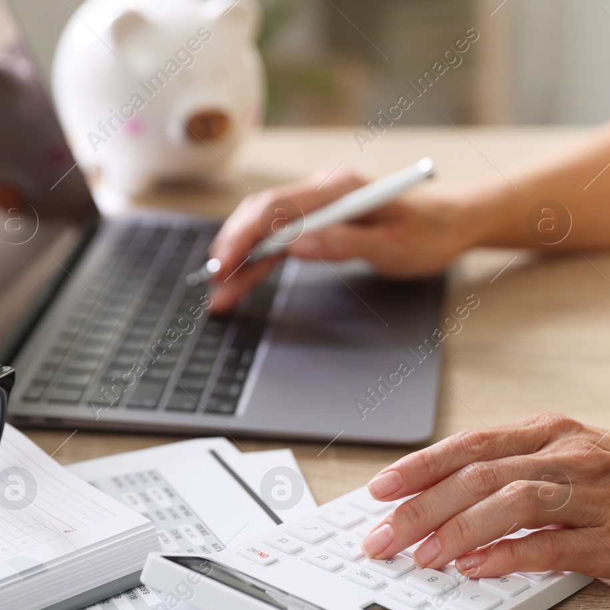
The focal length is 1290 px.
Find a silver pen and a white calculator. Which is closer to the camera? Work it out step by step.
Silver pen: pixel (328, 215), depth: about 70.0 cm
White calculator: pixel (357, 597), depth: about 48.1 cm
Comparison: 48.1 < 70.0
Answer: white calculator
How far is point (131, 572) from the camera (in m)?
0.501
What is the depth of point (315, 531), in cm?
51.0
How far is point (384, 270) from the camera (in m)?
0.733
